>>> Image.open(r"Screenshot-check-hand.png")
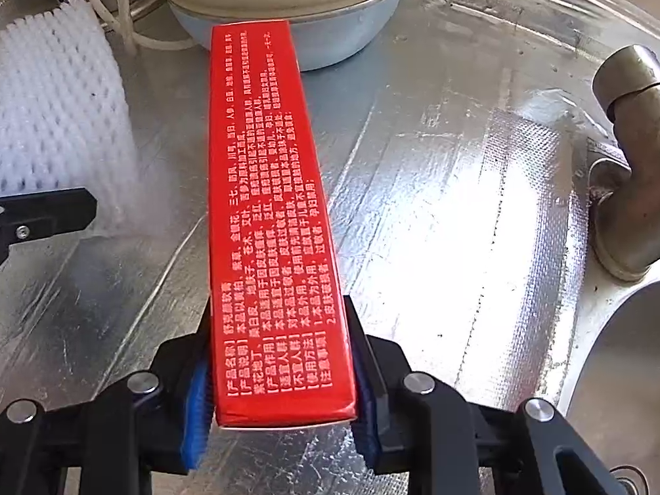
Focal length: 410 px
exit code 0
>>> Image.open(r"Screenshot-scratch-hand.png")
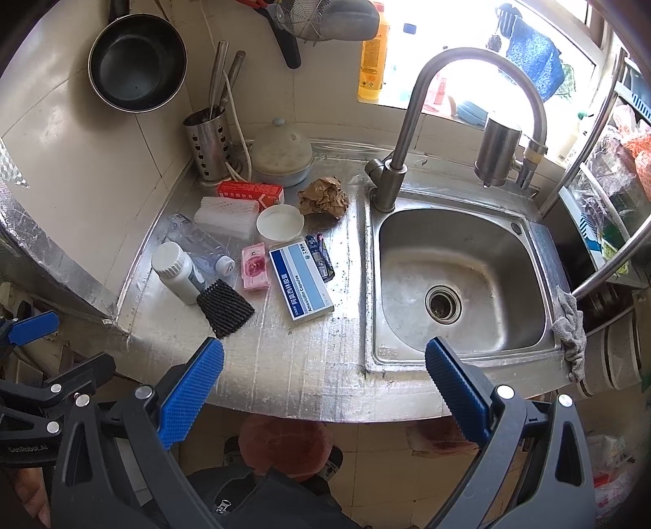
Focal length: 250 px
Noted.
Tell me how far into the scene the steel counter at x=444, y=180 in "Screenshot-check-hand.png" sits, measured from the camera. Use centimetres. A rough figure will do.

Close to 18 cm.

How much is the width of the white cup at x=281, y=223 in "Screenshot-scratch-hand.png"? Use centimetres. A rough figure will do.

About 9 cm across.

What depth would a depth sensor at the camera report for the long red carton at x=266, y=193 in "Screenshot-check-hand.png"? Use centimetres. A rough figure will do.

Its depth is about 10 cm.

